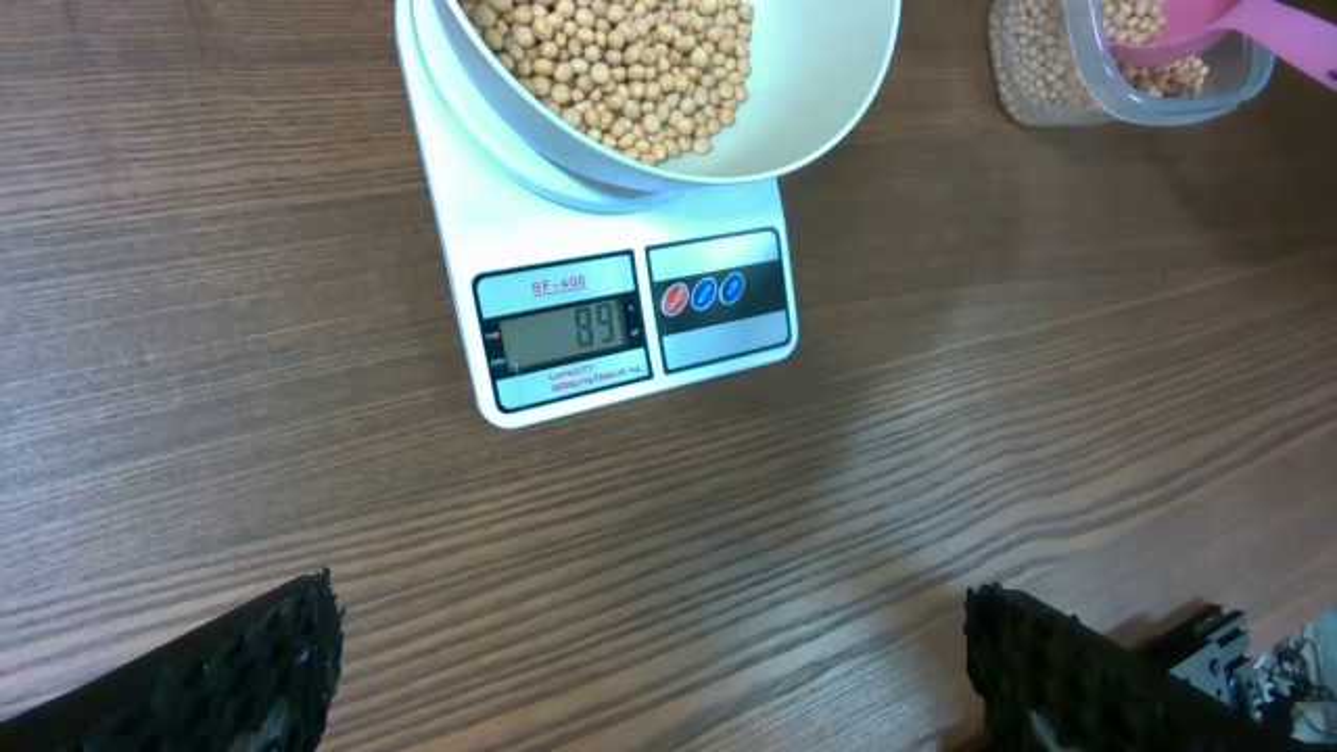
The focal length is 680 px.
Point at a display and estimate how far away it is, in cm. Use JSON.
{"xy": [573, 333], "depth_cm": 27.5}
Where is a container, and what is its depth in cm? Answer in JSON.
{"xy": [1066, 86], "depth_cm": 35.5}
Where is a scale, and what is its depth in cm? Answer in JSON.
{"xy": [623, 289], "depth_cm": 28.3}
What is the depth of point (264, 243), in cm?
24.7
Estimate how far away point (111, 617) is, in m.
0.227
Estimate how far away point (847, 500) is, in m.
0.351
